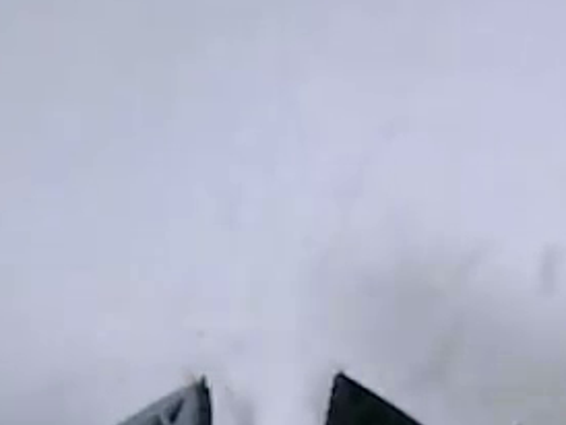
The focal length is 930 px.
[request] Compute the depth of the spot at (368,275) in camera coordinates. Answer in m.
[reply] 0.269 metres
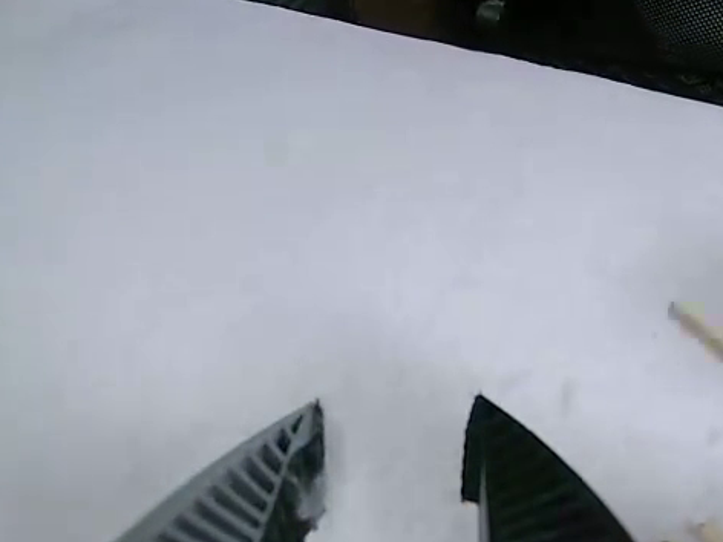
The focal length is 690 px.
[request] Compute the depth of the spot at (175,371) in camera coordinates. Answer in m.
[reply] 0.272 metres
